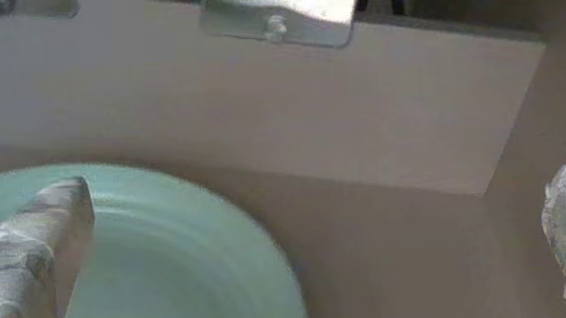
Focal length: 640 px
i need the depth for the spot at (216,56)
Its depth is about 36.0 centimeters.
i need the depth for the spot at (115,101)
Its depth is about 37.7 centimeters.
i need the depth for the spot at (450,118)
Its depth is about 36.6 centimeters.
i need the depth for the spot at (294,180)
Its depth is about 38.9 centimeters.
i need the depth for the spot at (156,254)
Its depth is about 31.3 centimeters.
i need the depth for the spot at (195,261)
Its depth is about 31.1 centimeters.
